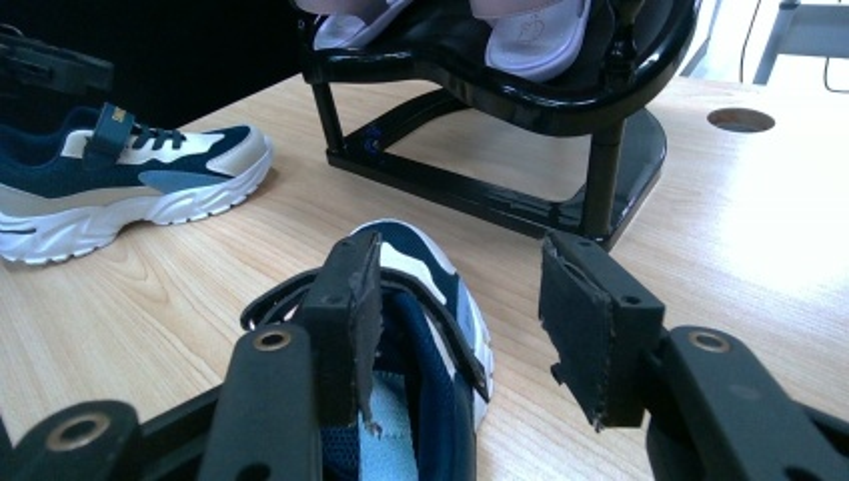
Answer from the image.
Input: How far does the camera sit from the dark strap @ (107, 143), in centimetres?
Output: Approximately 32.0 cm
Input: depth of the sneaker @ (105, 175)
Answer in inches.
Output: Approximately 13.0 in
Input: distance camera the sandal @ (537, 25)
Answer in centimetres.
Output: Approximately 24.0 cm
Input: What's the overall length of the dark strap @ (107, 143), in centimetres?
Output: Approximately 4.9 cm
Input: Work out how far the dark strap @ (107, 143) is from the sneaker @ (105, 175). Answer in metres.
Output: Approximately 0.026 m
